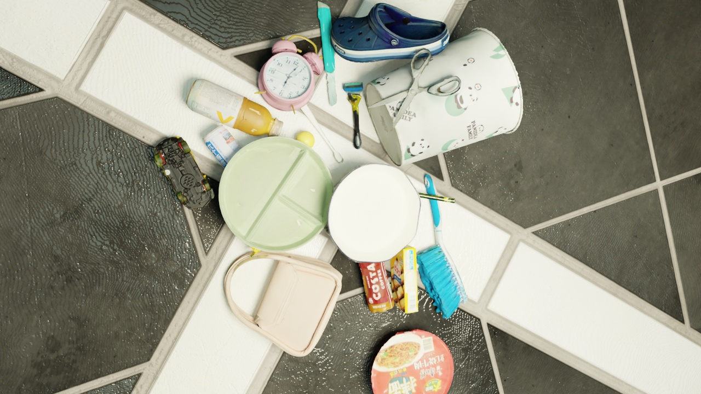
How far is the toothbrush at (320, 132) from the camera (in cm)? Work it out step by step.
Edge pixels: (303, 106), (341, 162)
Physical size across the view ≈ 14.6 cm
Apparent size = √((341 − 303)² + (162 − 106)²) = 68 px
Focal length ≈ 500 px
Distance from the camera = focal length × physical size ÷ apparent size = 500 × 14.6 ÷ 68 = 107.4 cm
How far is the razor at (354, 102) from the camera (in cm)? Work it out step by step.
Edge pixels: (356, 82), (356, 148)
Physical size across the view ≈ 14.3 cm
Apparent size = 148 − 82 = 66 px
Distance from the camera = focal length × physical size ÷ apparent size = 500 × 14.3 ÷ 66 = 108.3 cm
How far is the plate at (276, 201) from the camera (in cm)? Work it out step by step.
Edge pixels: (218, 188), (333, 188)
Physical size across the view ≈ 23.0 cm
Apparent size = 333 − 218 = 115 px
Distance from the camera = focal length × physical size ÷ apparent size = 500 × 23.0 ÷ 115 = 100.0 cm
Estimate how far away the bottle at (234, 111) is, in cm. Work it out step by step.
Edge pixels: (189, 91), (280, 130)
Physical size across the view ≈ 20.0 cm
Apparent size = √((280 − 189)² + (130 − 91)²) = 99 px
Distance from the camera = focal length × physical size ÷ apparent size = 500 × 20.0 ÷ 99 = 101.0 cm
